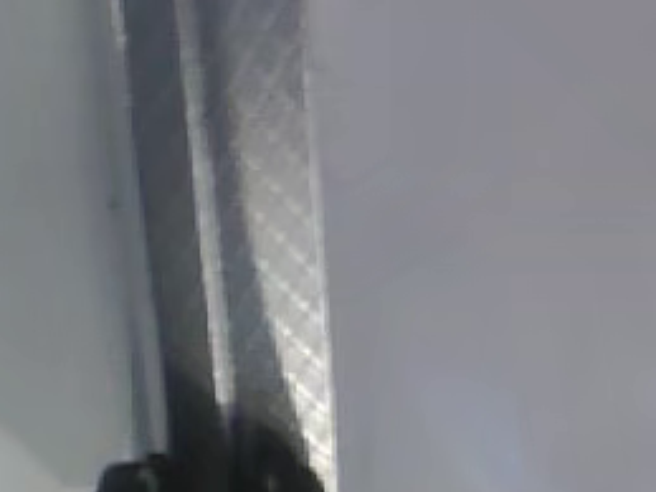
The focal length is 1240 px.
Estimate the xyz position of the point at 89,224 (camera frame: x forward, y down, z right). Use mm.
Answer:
(156, -3, -30)

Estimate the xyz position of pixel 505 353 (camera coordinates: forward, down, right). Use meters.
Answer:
(0.159, 0.013, 0.022)

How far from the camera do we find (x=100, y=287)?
159 millimetres

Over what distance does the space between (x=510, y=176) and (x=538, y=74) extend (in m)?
0.01

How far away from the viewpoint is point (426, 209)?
0.15 metres

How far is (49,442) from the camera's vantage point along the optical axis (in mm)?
167

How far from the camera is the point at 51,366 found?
0.532 feet

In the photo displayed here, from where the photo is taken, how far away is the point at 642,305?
162 mm

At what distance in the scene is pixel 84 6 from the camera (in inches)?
5.69

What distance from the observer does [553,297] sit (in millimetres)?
157

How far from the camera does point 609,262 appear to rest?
0.16 m

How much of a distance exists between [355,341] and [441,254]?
15 mm

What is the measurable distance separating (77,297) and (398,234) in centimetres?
4.3

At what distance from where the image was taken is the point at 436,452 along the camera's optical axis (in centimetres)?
16.3

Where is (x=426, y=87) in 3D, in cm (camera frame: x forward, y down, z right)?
(14.1, -1.8, 1.1)
